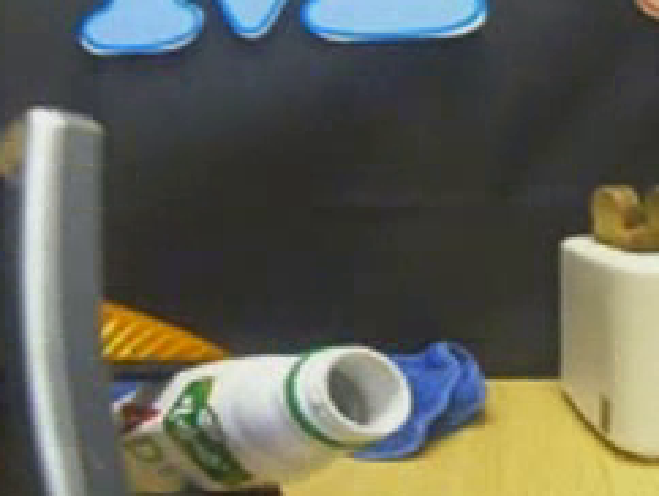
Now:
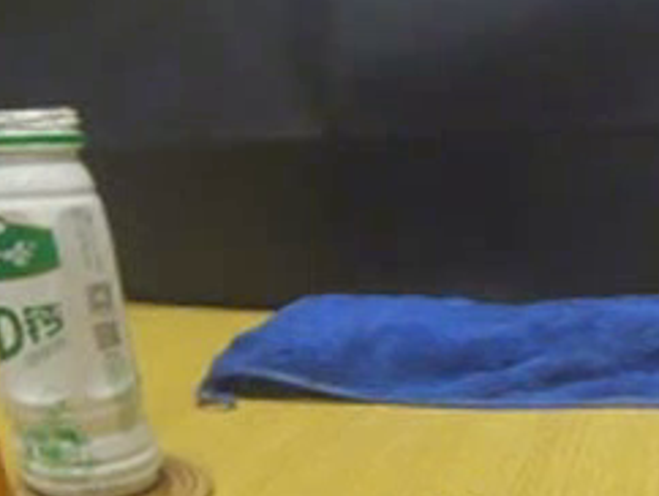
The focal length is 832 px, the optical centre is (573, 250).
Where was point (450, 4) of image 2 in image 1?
[198, 99]
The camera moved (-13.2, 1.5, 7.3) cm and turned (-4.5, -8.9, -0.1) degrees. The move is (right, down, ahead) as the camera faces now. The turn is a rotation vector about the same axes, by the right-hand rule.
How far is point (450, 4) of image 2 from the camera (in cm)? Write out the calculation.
Match in image 1: (198, 99)
Lens distortion: too large to triangulate
Depth ≈ 62.4 cm
